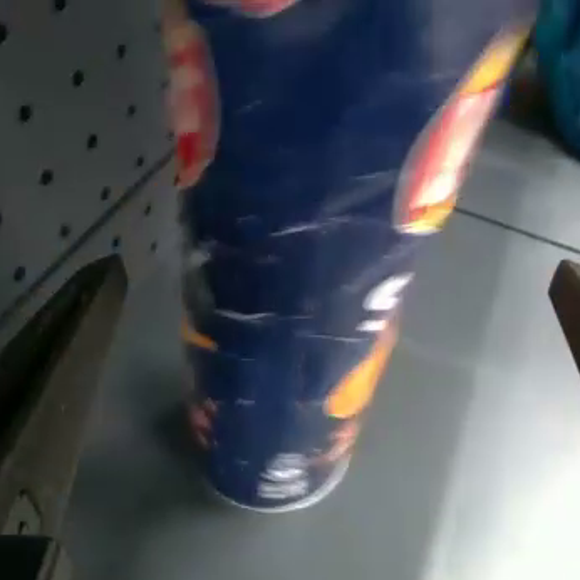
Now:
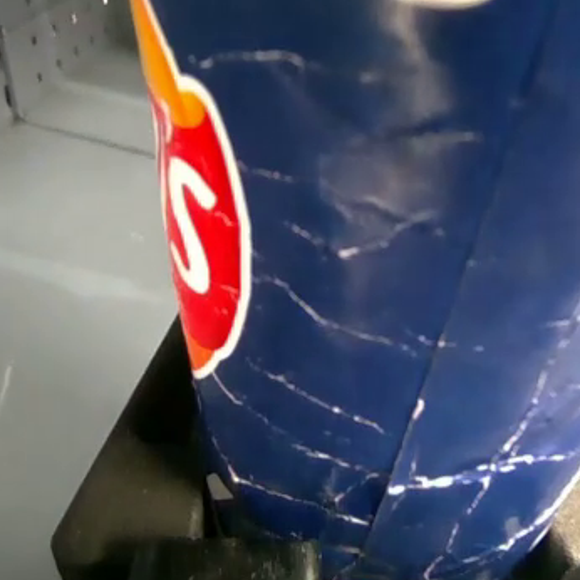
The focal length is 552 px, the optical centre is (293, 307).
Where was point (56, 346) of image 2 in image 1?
[373, 422]
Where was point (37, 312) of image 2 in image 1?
hidden
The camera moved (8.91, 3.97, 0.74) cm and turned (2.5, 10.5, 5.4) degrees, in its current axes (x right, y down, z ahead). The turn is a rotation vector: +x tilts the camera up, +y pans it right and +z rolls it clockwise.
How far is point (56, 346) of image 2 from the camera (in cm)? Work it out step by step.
In image 1: (373, 422)
Lens distortion: small
Without the rotation = (373, 422) rotated by (-2.5, -10.5, -5.4) degrees = (283, 443)
Shift in x = 283 - 56 = 227 px
Pixels from centre = 283 - 293 = -10 px
Depth = (focal length × move right - pixels from centre × move ahead) / shift = (552 × 8.91 - (-10) × 0.74) / 227 = (4918.32 - (-7.4)) / 227 = 4925.72 / 227 = 21.7 cm
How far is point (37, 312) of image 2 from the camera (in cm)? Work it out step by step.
In image 1: hidden, so can't triangulate
Depth ≈ 22.3 cm
